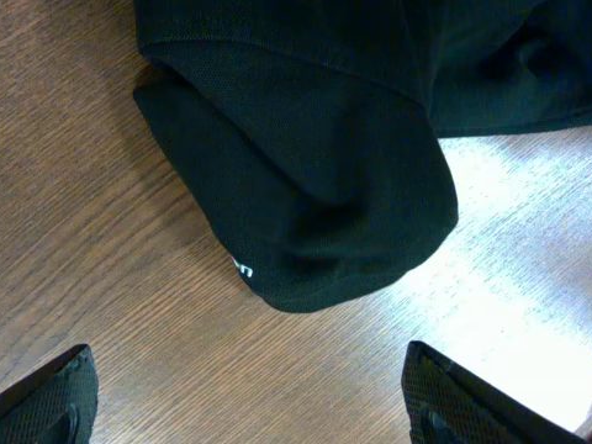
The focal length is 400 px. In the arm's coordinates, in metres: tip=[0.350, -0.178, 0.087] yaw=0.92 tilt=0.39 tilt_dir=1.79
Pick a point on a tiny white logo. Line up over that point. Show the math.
Tiny white logo: at (247, 271)
Spot straight below the gripper: (197, 261)
Error right in the picture ≈ 0.019 m
Error up in the picture ≈ 0.000 m
Picture right, in the arm's axes = (cos(yaw), sin(yaw)) = (cos(0.92), sin(0.92)) = (0.606, 0.796)
Picture up, in the arm's axes = (-sin(yaw), cos(yaw)) = (-0.796, 0.606)
Move = error right × picture right + error up × picture up = 0.019 × (0.606, 0.796) + 0.000 × (-0.796, 0.606) = (0.012, 0.015) m
New position = tip + move = (0.350, -0.178) + (0.012, 0.015) = (0.362, -0.163) m
Length of the move = √(0.012² + 0.015²) = 0.019 m
Lined up already (within 0.02 m)? 0.019 < 0.02, so yes
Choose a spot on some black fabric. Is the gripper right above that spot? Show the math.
Black fabric: at (302, 106)
Spot straight below the gripper: (197, 261)
Error right in the picture ≈ 0.035 m
Error up in the picture ≈ 0.068 m
Picture right, in the arm's axes = (cos(yaw), sin(yaw)) = (cos(0.92), sin(0.92)) = (0.606, 0.796)
Picture up, in the arm's axes = (-sin(yaw), cos(yaw)) = (-0.796, 0.606)
Move = error right × picture right + error up × picture up = 0.035 × (0.606, 0.796) + 0.068 × (-0.796, 0.606) = (-0.033, 0.069) m
New position = tip + move = (0.350, -0.178) + (-0.033, 0.069) = (0.317, -0.109) m
Length of the move = √((-0.033)² + 0.069²) = 0.076 m
Lined up (within 0.02 m)? 0.076 ≥ 0.02, so no
